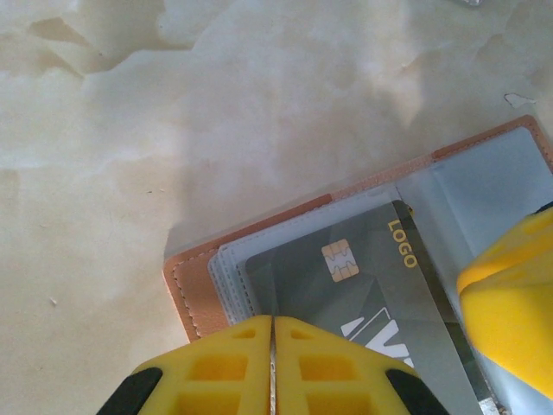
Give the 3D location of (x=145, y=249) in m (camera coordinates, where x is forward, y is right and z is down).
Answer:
(0.099, -0.037, 0.011)

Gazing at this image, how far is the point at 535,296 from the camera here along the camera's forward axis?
0.210 ft

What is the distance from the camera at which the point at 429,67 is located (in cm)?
13.5

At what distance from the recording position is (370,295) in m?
0.10

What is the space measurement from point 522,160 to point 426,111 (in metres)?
0.04

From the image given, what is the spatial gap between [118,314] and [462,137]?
0.14 meters

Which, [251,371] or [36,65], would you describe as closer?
[251,371]

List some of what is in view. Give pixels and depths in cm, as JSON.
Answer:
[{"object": "gold chip", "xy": [340, 260], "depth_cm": 10.1}, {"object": "pale marbled table", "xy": [130, 130], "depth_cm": 10.3}]

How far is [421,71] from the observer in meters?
0.13

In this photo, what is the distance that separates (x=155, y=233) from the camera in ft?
0.33

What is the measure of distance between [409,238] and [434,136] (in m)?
0.05

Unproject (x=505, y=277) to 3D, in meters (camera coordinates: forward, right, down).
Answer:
(0.074, 0.052, 0.015)

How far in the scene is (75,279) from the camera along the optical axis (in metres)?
0.09

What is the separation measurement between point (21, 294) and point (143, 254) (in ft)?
0.11

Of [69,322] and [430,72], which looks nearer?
[69,322]

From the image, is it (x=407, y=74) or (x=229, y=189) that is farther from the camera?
(x=407, y=74)

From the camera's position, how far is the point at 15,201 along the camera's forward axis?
93 millimetres

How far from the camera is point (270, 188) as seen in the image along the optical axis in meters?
0.11
